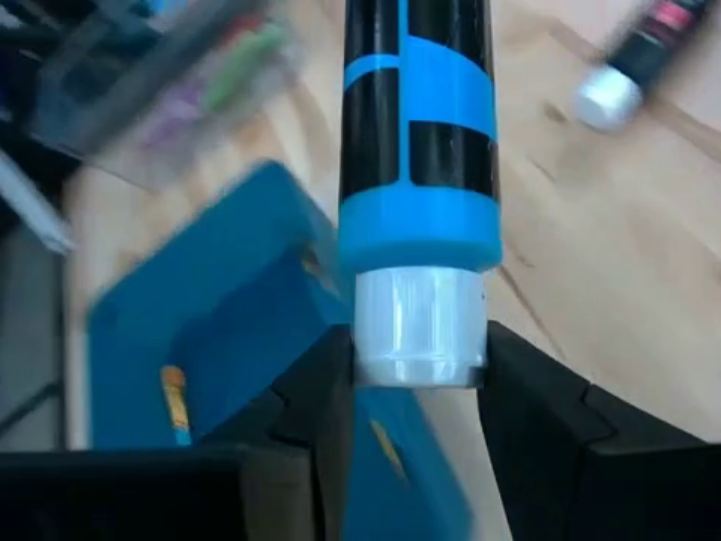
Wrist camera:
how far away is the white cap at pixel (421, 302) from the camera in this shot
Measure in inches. 3.5
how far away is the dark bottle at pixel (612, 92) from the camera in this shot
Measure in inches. 10.3
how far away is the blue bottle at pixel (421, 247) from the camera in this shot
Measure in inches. 3.4
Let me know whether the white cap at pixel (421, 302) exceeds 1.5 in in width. no
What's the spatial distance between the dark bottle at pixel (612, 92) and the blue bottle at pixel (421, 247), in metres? 0.229
